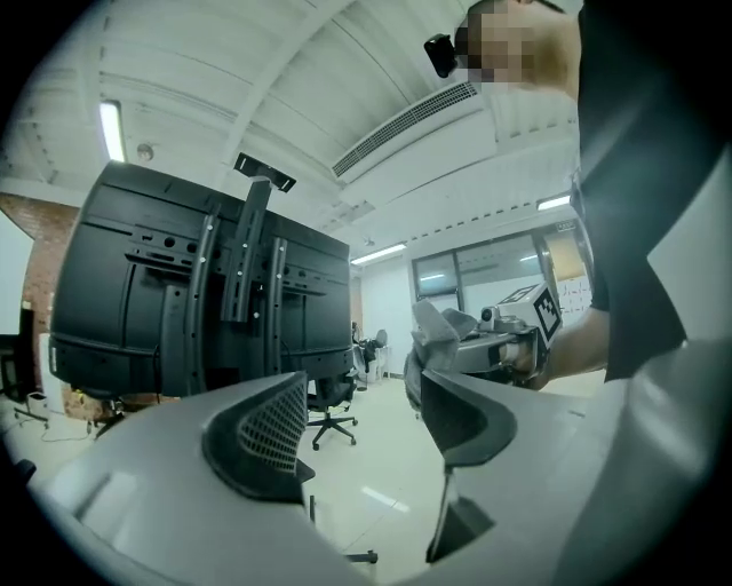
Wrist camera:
How far is the surface at (289,196) from me, looking through this camera in m? Just the number.
2.05
Where along the depth axis is the surface at (292,199), counting from the camera in m? Just the number.
2.12
In this picture, how far from the camera is the surface at (448,191) in m? Just the number.
2.12
In this picture, how far from the camera is the surface at (312,298) in m? Just the number.
0.74
